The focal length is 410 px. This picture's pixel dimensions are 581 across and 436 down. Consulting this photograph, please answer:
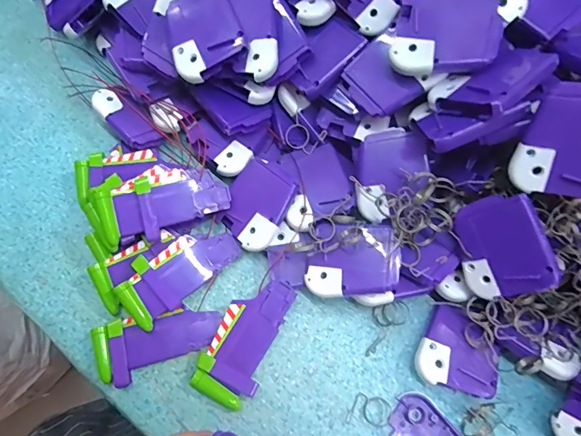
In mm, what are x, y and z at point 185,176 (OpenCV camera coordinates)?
(-77, -30, 296)

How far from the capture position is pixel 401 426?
0.281 meters

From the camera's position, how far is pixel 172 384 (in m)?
0.283

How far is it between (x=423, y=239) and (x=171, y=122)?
0.677 ft

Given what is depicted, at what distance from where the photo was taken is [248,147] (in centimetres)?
31.8

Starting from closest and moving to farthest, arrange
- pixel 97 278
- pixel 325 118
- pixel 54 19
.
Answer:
pixel 97 278 → pixel 325 118 → pixel 54 19

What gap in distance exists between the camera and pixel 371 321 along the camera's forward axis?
0.305 meters

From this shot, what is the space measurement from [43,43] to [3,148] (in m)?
0.102

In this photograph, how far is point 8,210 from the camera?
0.318 m

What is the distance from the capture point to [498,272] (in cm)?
26.6

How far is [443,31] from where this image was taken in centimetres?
25.9

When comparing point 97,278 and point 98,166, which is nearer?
point 97,278

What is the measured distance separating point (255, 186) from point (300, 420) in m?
0.168

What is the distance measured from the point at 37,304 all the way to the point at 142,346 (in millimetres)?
87

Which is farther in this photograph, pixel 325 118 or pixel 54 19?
pixel 54 19

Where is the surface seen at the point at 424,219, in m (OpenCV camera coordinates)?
(0.089, 0.001, 0.276)

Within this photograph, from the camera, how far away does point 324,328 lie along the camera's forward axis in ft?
0.987

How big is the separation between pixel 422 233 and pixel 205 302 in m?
0.164

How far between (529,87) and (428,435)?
227mm

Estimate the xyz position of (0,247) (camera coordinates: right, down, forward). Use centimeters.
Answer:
(-22.4, 2.3, 30.7)

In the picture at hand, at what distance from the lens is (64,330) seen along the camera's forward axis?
0.289 m

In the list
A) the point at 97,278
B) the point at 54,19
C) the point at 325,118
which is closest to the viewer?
the point at 97,278
